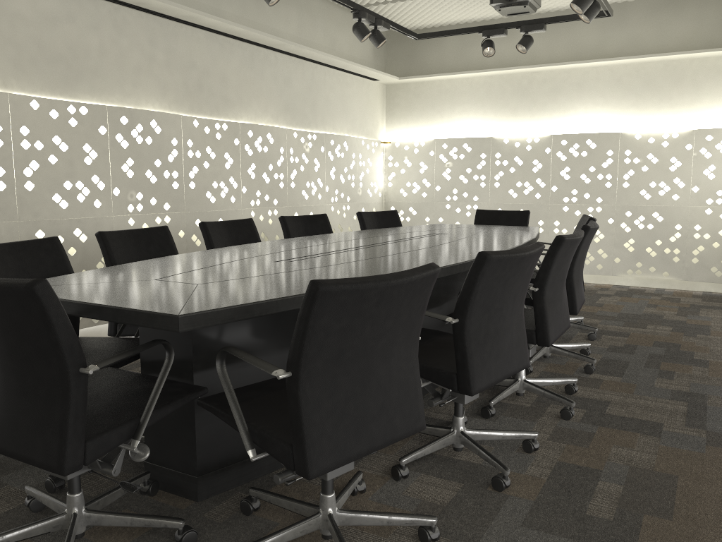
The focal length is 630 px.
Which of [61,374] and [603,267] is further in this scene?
[603,267]

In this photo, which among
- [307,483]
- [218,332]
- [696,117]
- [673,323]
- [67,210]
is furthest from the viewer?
[696,117]

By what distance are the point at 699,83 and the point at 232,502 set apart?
5346 millimetres

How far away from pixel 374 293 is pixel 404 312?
161 millimetres

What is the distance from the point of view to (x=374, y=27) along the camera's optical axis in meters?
4.32

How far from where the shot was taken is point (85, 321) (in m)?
3.69

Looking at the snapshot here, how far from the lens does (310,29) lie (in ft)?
18.2

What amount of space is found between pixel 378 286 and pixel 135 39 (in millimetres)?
3282

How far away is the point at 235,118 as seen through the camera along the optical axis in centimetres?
476

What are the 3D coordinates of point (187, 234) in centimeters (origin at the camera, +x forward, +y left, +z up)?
(433, 120, 25)

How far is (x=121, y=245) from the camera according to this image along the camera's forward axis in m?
2.69

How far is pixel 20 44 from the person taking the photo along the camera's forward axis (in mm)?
3278

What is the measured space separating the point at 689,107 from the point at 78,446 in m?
5.65

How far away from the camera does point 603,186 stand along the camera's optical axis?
5.75m

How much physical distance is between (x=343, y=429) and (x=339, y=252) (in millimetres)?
1382

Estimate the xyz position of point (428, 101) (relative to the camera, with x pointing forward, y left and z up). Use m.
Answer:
(6.63, -0.71, 1.79)

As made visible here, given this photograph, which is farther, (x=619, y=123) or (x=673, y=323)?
(x=619, y=123)

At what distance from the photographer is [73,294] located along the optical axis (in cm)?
169

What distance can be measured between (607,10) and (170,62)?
2.93m

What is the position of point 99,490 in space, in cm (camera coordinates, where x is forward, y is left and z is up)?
(196, 82, -69)

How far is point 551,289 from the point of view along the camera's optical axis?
2.50 metres

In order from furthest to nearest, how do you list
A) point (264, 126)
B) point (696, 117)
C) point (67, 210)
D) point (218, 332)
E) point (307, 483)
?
point (696, 117)
point (264, 126)
point (67, 210)
point (307, 483)
point (218, 332)

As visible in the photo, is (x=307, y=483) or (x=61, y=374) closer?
(x=61, y=374)
